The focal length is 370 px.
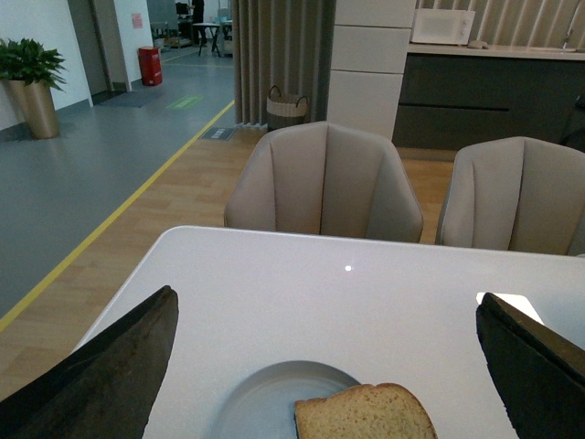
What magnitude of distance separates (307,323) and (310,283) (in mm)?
97

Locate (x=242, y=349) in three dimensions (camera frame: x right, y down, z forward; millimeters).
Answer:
(-71, 181, 526)

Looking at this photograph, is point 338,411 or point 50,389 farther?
point 338,411

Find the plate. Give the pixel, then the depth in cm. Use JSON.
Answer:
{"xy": [265, 401], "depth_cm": 44.8}

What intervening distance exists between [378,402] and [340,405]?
4.3cm

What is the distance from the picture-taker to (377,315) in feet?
1.94

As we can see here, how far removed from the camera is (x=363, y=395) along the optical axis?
41.7 cm

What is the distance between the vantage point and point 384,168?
86.3 centimetres

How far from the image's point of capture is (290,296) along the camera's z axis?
2.066 feet

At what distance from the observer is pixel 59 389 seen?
0.06 m

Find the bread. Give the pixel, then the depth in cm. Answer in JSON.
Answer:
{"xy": [366, 417], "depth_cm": 39.6}

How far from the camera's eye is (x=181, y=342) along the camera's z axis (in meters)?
0.54

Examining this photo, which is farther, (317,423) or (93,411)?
(317,423)

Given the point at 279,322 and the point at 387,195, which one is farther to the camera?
the point at 387,195

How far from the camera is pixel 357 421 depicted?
39.5 cm

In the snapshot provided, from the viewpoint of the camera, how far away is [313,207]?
36.97 inches

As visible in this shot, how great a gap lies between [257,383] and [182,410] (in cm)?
9.6

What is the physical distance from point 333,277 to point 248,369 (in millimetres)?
246

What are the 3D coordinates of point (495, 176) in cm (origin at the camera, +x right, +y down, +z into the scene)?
(47.8, -11.1, 84.9)
